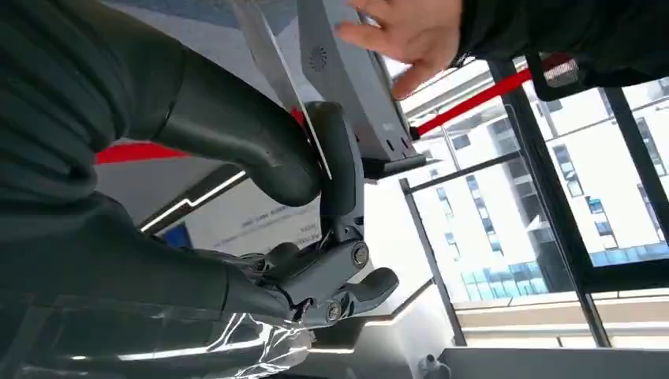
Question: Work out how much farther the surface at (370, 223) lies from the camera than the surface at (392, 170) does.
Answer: 2.22m

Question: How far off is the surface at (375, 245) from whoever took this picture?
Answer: 3.31m

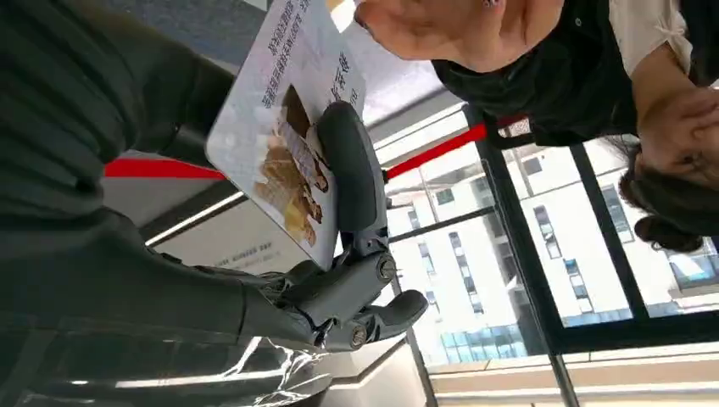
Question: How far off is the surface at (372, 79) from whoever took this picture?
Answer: 2.58m

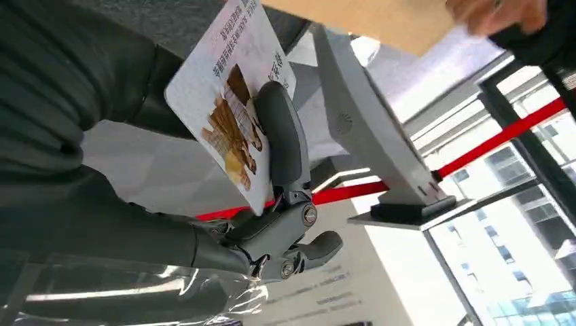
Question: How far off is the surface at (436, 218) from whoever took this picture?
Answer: 1.01m

